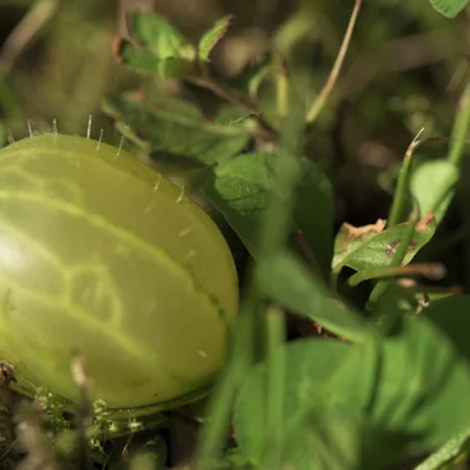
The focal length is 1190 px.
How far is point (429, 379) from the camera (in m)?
0.072
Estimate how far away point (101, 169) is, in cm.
7.8
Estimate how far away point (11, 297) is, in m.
0.074
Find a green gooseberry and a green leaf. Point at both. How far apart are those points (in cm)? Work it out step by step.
Green gooseberry: at (88, 273), depth ≈ 7.4 cm
Green leaf: at (177, 128), depth ≈ 9.7 cm
Gap across the image ≈ 1.3 cm
Depth gap = 9.7 - 7.4 = 2.3 cm
Distance = √(gap across the image² + depth gap²) = √(1.3² + 2.3²) = 2.6 cm
